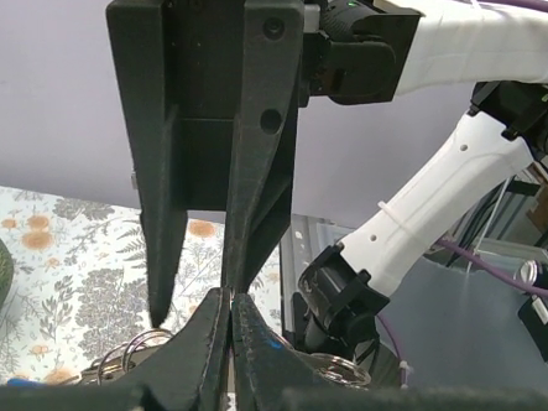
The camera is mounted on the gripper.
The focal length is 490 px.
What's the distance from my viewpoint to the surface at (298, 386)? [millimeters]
roughly 75 mm

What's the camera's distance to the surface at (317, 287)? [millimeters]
roughly 513 mm

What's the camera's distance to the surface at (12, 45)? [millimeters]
roughly 655 mm

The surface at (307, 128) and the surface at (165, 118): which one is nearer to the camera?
the surface at (165, 118)

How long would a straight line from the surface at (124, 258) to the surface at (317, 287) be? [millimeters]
roughly 292 mm

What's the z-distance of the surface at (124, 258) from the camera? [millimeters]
roughly 658 mm

